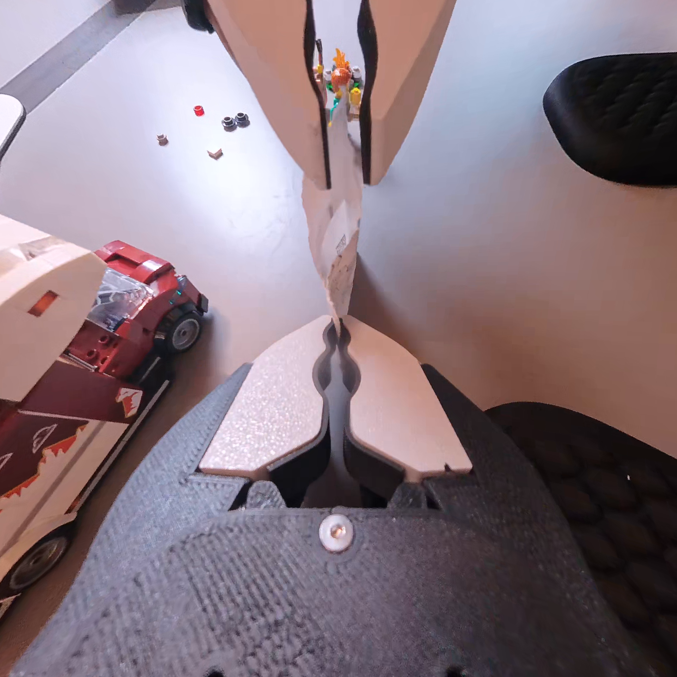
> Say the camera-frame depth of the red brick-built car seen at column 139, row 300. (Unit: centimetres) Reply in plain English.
Measured from the camera, the red brick-built car seen at column 139, row 300 is 12.2 cm away.
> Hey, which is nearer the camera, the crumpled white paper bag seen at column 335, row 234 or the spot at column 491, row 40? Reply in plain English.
Of the crumpled white paper bag seen at column 335, row 234 and the spot at column 491, row 40, the one in front from the camera's view is the crumpled white paper bag seen at column 335, row 234.
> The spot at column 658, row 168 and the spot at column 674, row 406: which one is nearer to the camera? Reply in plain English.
Measured from the camera, the closer of the spot at column 658, row 168 and the spot at column 674, row 406 is the spot at column 674, row 406.
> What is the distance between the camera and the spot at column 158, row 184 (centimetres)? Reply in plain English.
By my estimate, the spot at column 158, row 184 is 20.7 cm from the camera.
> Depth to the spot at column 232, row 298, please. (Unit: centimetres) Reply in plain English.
The depth of the spot at column 232, row 298 is 17.2 cm.
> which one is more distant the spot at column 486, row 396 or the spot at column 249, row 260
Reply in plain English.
Checking the spot at column 486, row 396 against the spot at column 249, row 260, the farther from the camera turns out to be the spot at column 249, row 260.
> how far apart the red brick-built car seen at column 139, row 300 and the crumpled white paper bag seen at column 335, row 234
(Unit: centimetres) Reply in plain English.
A straight line from the red brick-built car seen at column 139, row 300 to the crumpled white paper bag seen at column 335, row 234 would be 8.9 cm long.
